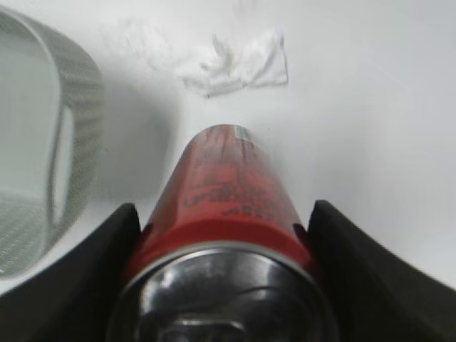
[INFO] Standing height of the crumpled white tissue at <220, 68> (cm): 4.1
